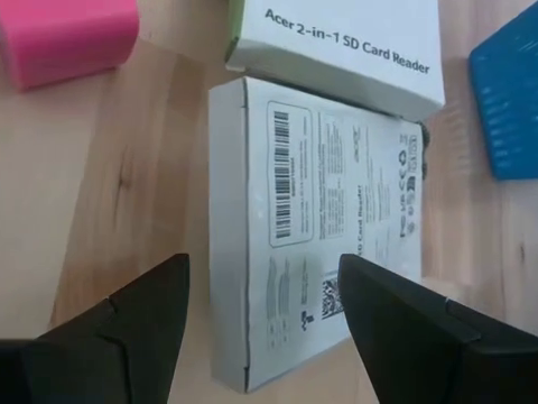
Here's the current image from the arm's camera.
Input: From the wrist camera, does the white Acer card-reader box at (321, 225) show up left or right of the gripper? Return JSON.
Output: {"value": "right"}
Input: Fingertips: closer than 0.043 m to the pink plug-in charger at (55, 40)? Return JSON.
Output: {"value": false}
Input: Looking down the gripper's axis, how far ahead of the tips is the white Acer card-reader box at (321, 225) (metres)? Return JSON.
Output: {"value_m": 0.010}
